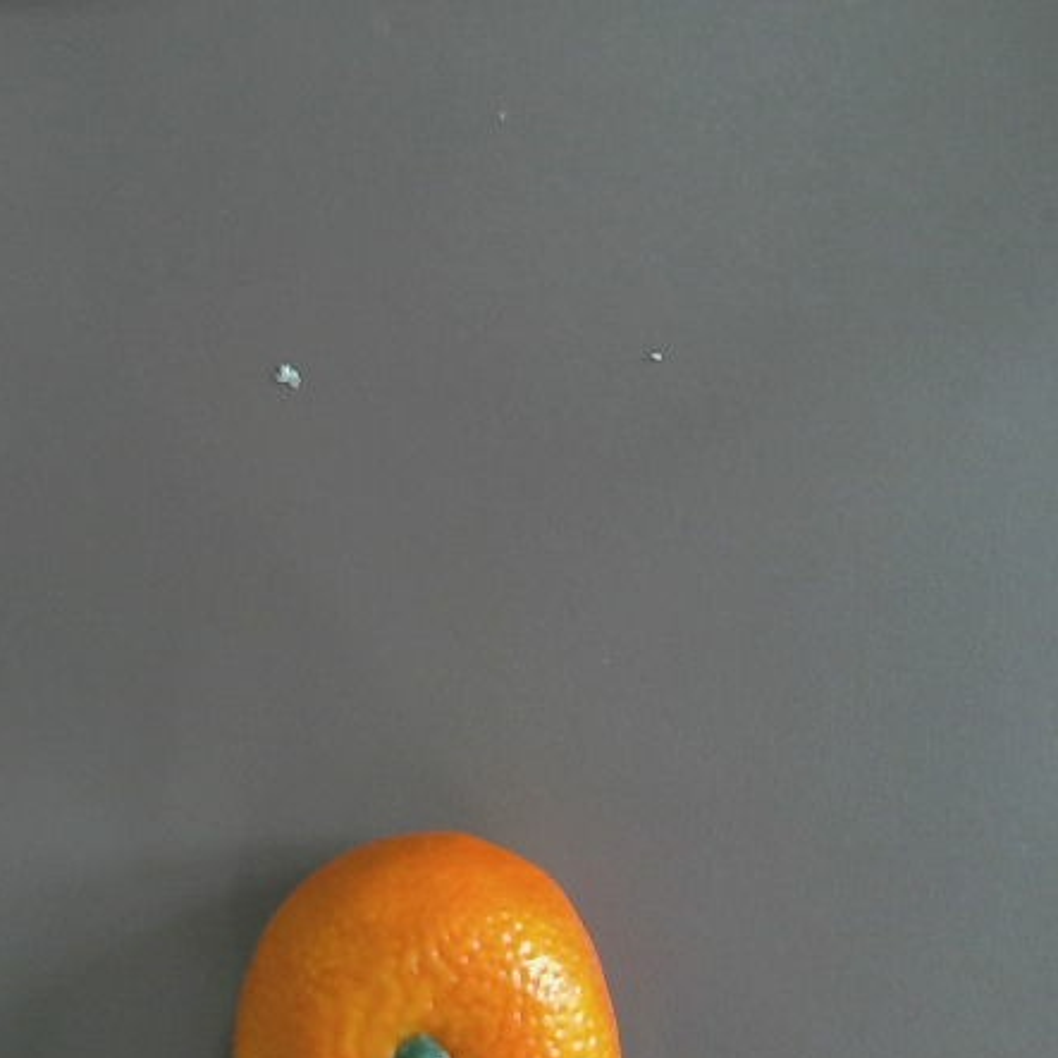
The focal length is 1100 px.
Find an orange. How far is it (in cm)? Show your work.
Location: (428, 1001)
Opposite edges: (242, 989), (607, 989)
Size in pixels = 607 - 242 = 365 px
Real size ~ 6.6 cm
Distance from the camera = focal length * real size / size in pixels = 1100 * 6.6 / 365 = 19.9 cm
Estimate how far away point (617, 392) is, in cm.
25.1
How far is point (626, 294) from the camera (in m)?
0.253
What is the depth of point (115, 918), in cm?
24.9
